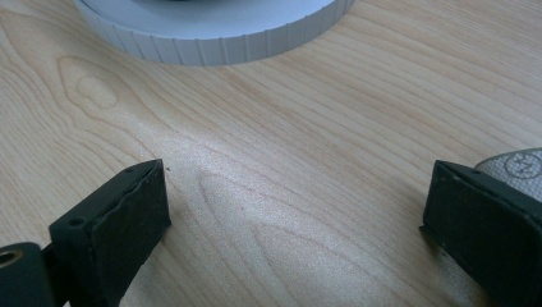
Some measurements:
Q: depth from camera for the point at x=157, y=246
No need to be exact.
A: ~9 cm.
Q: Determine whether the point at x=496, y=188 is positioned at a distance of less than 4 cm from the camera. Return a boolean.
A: False
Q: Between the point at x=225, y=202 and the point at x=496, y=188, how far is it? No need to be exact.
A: ~8 cm.
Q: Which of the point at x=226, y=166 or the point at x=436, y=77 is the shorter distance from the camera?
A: The point at x=226, y=166.
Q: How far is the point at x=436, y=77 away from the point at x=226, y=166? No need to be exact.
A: ~10 cm.
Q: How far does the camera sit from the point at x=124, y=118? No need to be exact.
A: ~12 cm.
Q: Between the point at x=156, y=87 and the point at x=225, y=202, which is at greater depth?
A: The point at x=156, y=87.
